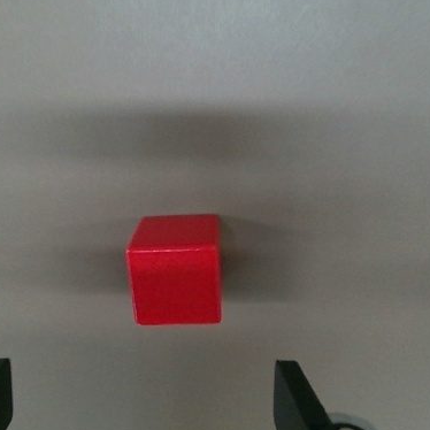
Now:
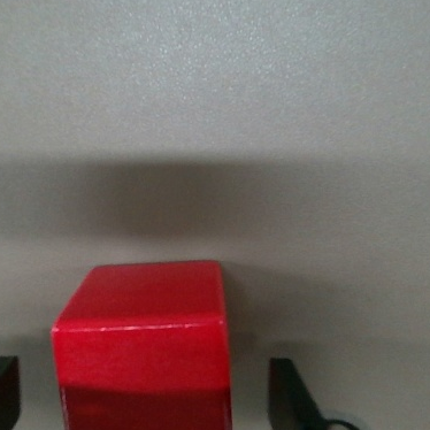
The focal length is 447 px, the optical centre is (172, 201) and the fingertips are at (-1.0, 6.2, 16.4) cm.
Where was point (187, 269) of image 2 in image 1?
[199, 220]
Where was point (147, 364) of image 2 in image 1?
[176, 269]
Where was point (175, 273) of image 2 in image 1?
[191, 222]
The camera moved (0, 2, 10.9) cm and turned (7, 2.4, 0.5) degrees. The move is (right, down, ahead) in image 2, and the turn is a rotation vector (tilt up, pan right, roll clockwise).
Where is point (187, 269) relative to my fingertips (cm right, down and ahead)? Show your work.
In image 1: (199, 220)
Lens distortion: small
Without the rotation = (199, 220) rotated by (-7, -2.4, -0.5) degrees = (181, 275)
Disparity in x = 181 - 187 = -6 px, too small to triangulate
Estimated depth ≈ 15.8 cm
Right of the camera = (x - centre x) × depth / focal length = (187 - 172) × 15.8 / 447 = 0.5 cm
Down from the camera = (y - centre y) × depth / focal length = (269 - 201) × 15.8 / 447 = 2.4 cm
Offset = (right, down, depth) - fingertips = (0.5, 2.4, 15.8) - (-1.0, 6.2, 16.4) = (1.5, -3.8, -0.6) cm
If I closed now, would that point be between the fingertips? no
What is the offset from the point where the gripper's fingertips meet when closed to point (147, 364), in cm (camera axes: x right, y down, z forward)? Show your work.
In image 1: (176, 269)
Lens distortion: small
Without the rotation = (176, 269) rotated by (-7, -2.4, -0.5) degrees = (158, 326)
Disparity in y = 326 - 364 = -38 px
Pixels from centre = 326 - 201 = 125 px
Depth = (focal length × move down - pixels from centre × move ahead) / disparity = (447 × 2 - 125 × 10.9) / (-38) = (894 - 1362.5) / (-38) = -468.5 / (-38) = 12.3 cm
Right of the camera = (x - centre x) × depth / focal length = (147 - 172) × 12.3 / 447 = -0.7 cm
Down from the camera = (y - centre y) × depth / focal length = (364 - 201) × 12.3 / 447 = 4.5 cm
Offset = (right, down, depth) - fingertips = (-0.7, 4.5, 12.3) - (-1.0, 6.2, 16.4) = (0.3, -1.7, -4.1) cm
If I closed now, would that point be between the fingertips? no
